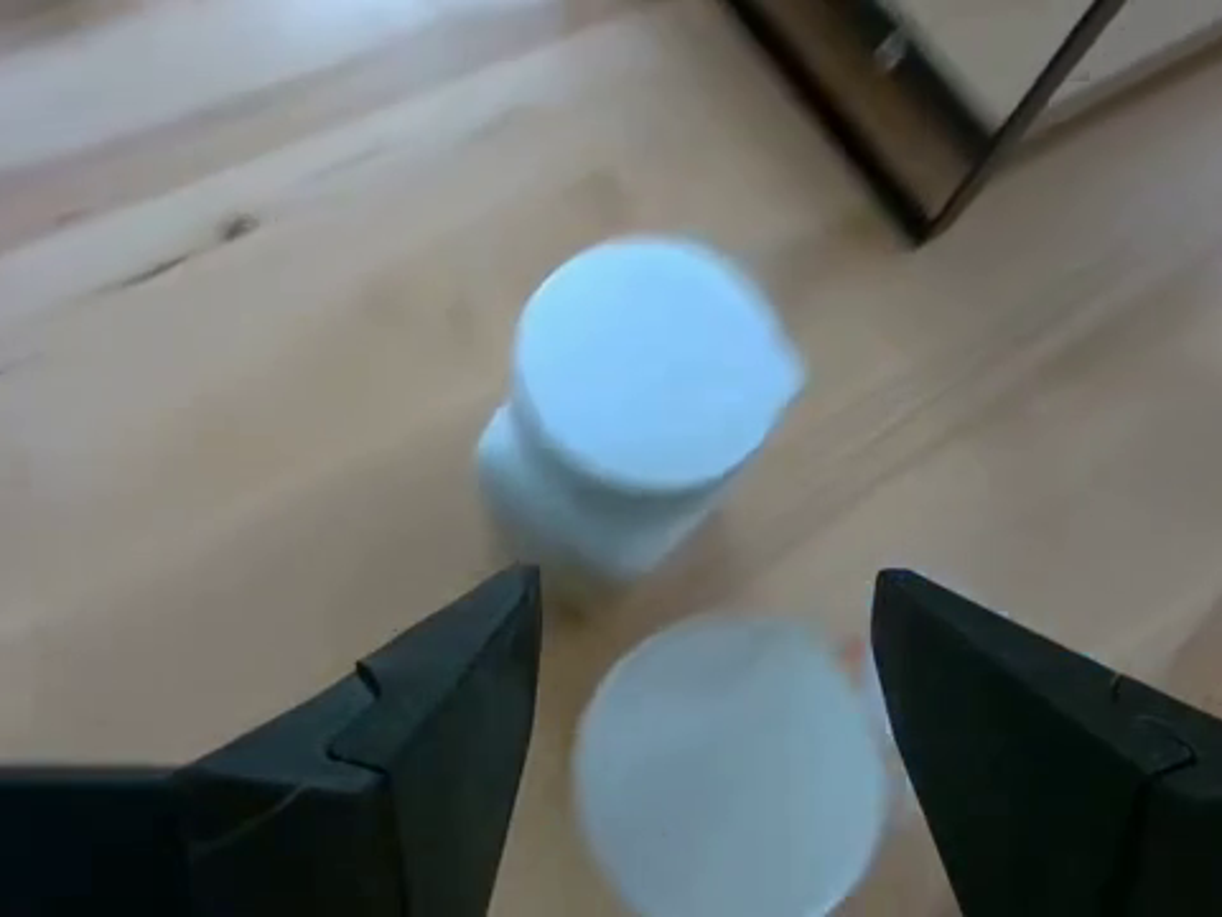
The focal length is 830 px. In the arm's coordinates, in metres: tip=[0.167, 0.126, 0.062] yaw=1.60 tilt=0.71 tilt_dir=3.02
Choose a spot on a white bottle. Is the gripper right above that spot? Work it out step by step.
White bottle: pixel (642, 419)
Spot straight below the gripper: (652, 671)
Error right in the picture ≈ -0.010 m
Error up in the picture ≈ 0.026 m
Picture right, in the arm's axes = (cos(yaw), sin(yaw)) = (cos(1.60), sin(1.60)) = (-0.029, 1.000)
Picture up, in the arm's axes = (-sin(yaw), cos(yaw)) = (-1.000, -0.029)
Move = error right * picture right + error up * picture up = -0.010 * (-0.029, 1.000) + 0.026 * (-1.000, -0.029) = (-0.026, -0.011) m
New position = tip + move = (0.167, 0.126) + (-0.026, -0.011) = (0.141, 0.115) m
Length of the move = sqrt((-0.026)^2 + (-0.011)^2) = 0.028 m
Lined up (within 0.02 m)? 0.028 >= 0.02, so no
